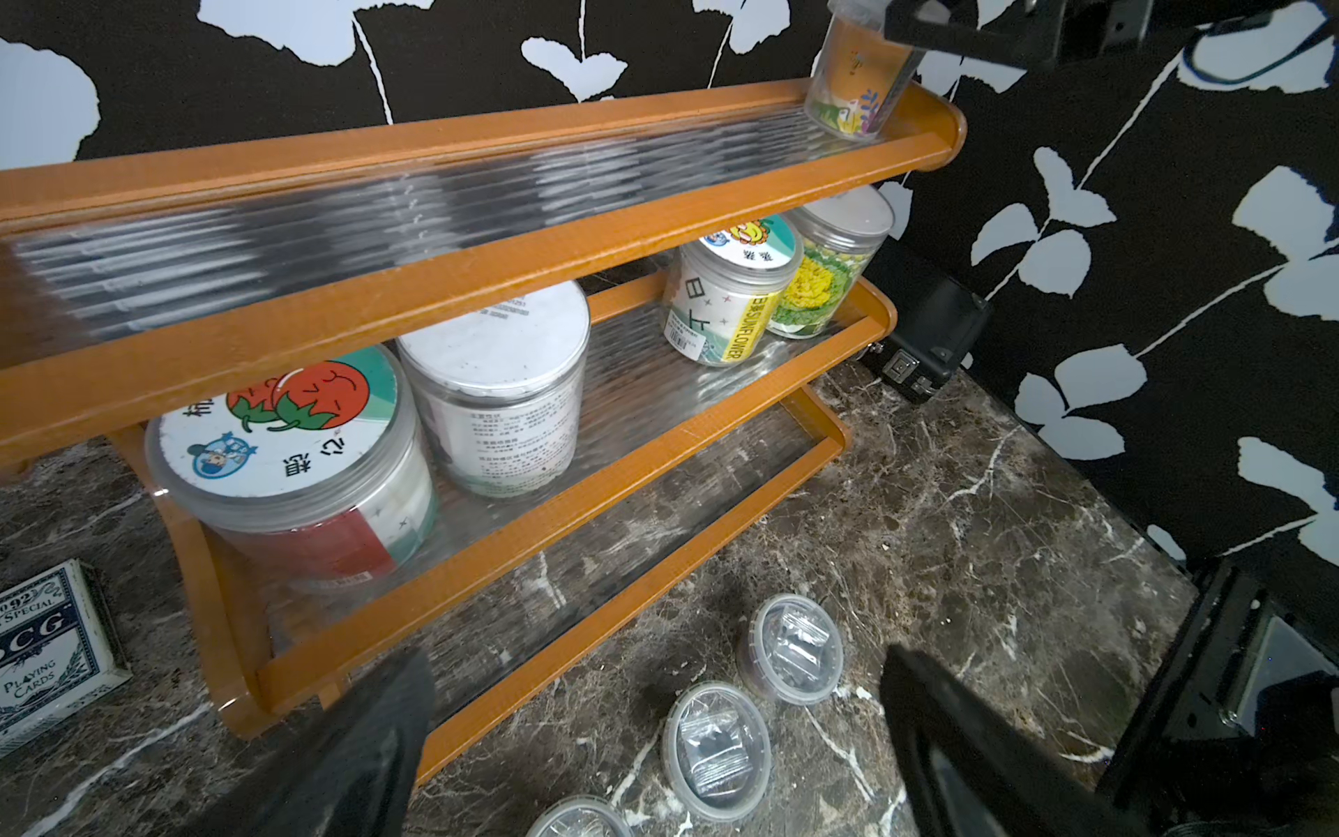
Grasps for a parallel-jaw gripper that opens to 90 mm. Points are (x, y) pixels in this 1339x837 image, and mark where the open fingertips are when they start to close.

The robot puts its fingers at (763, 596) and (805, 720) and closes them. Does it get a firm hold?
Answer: Yes

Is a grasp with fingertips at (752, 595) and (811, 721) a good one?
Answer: Yes

